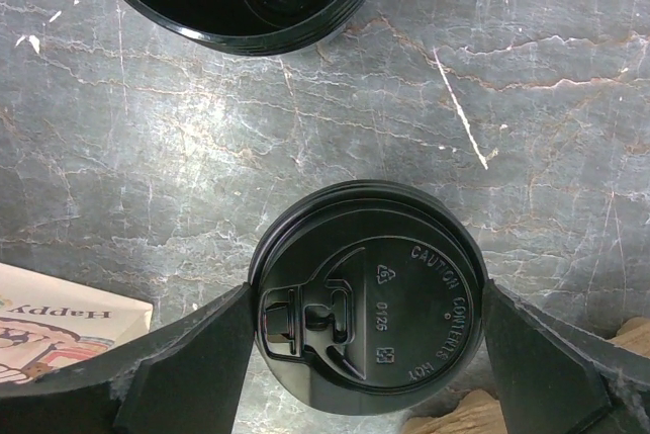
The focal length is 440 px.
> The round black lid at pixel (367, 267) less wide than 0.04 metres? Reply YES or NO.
NO
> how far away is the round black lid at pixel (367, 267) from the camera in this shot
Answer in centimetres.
Maybe 14.1 centimetres.
